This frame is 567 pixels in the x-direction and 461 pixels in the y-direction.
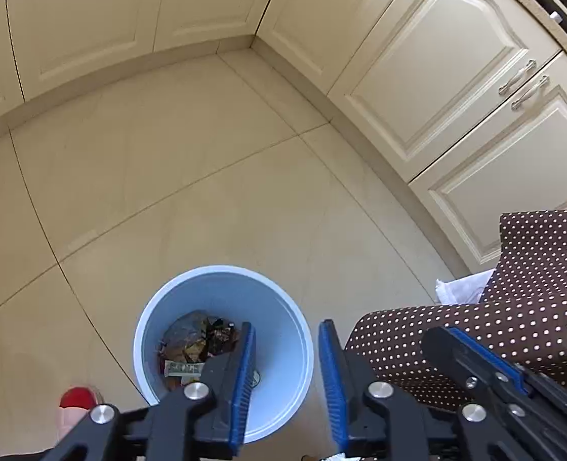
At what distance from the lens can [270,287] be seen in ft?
1.456

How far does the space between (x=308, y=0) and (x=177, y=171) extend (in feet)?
2.352

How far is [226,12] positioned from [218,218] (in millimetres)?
734

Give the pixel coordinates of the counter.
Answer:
(537,8)

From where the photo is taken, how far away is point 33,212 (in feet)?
1.913

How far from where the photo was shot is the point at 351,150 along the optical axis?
105.6 cm

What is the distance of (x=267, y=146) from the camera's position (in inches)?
36.21

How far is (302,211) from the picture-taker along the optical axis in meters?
0.862

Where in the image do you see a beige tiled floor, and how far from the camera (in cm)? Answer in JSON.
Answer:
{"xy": [180, 197], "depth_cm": 74.8}

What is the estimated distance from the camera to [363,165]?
1.043 m

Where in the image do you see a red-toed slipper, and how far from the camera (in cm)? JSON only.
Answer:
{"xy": [77, 408], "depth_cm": 41.7}

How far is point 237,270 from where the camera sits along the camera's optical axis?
1.425 feet

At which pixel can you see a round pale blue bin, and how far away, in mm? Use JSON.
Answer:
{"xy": [282, 319], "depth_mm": 471}

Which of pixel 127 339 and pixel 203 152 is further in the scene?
pixel 203 152

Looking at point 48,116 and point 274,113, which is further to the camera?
point 274,113

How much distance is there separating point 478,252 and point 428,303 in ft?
0.788

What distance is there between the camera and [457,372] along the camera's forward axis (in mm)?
106

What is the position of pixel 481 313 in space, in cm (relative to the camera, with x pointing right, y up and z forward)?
(20.4, -8.2, 26.6)

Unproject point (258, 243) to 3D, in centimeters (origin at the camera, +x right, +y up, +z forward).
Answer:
(-6.1, -3.3, 77.0)

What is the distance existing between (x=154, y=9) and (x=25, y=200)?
62.8 centimetres
